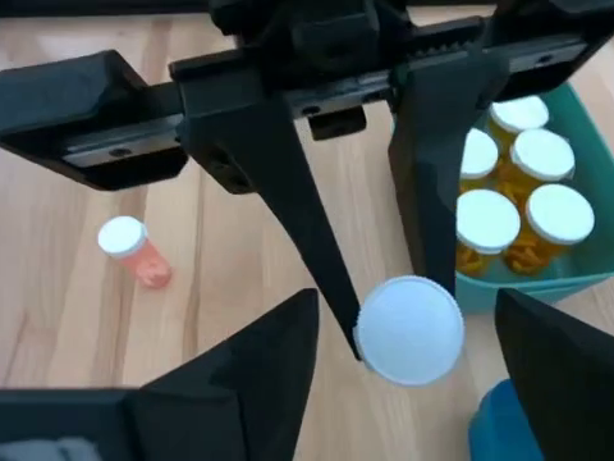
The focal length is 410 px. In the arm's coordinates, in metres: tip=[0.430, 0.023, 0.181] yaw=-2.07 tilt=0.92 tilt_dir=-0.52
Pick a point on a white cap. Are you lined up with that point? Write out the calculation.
White cap: pixel (409, 331)
Going straight down, the gripper lands at: (406, 302)
Gap right in the image ≈ 0.000 m
Gap up in the image ≈ -0.009 m
Image right, in the arm's axes = (cos(yaw), sin(yaw)) = (cos(-2.07), sin(-2.07)) = (-0.479, -0.878)
Image up, in the arm's axes = (-sin(yaw), cos(yaw)) = (0.878, -0.479)
Move = gap right × image right + gap up × image up = 0.000 × (-0.479, -0.878) + (-0.009) × (0.878, -0.479) = (-0.008, 0.004) m
New position = tip + move = (0.430, 0.023) + (-0.008, 0.004) = (0.422, 0.027) m
Distance to move = √((-0.008)² + 0.004²) = 0.009 m
Lined up (within 0.02 m)? 0.009 < 0.02, so yes
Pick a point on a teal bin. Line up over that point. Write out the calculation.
Teal bin: pixel (601, 211)
Going straight down, the gripper lands at: (406, 302)
Gap right in the image ≈ 0.161 m
Gap up in the image ≈ 0.127 m
Image right, in the arm's axes = (cos(yaw), sin(yaw)) = (cos(-2.07), sin(-2.07)) = (-0.479, -0.878)
Image up, in the arm's axes = (-sin(yaw), cos(yaw)) = (0.878, -0.479)
Move = gap right × image right + gap up × image up = 0.161 × (-0.479, -0.878) + 0.127 × (0.878, -0.479) = (0.034, -0.202) m
New position = tip + move = (0.430, 0.023) + (0.034, -0.202) = (0.464, -0.179) m
Distance to move = √(0.034² + (-0.202)²) = 0.205 m
Lined up to begin with (within 0.02 m)? 0.205 ≥ 0.02, so no
